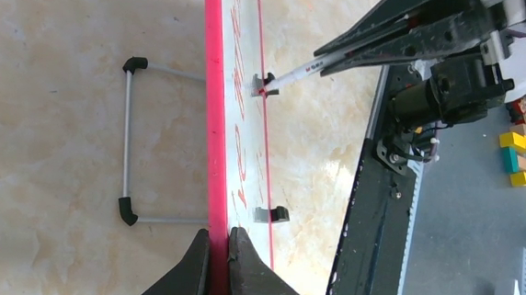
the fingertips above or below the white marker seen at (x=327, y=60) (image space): below
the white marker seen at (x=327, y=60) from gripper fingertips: 228 mm
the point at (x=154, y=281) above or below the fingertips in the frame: below
